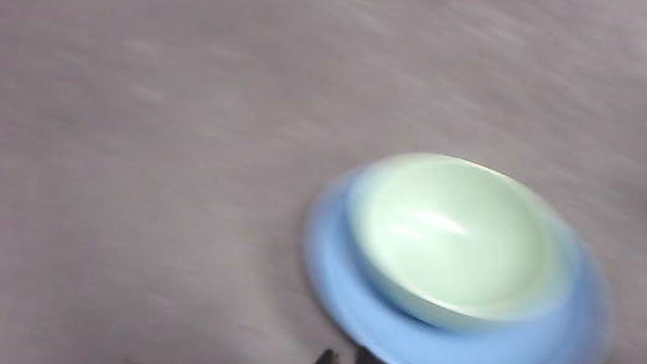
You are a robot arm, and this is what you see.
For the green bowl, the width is 0.141 m.
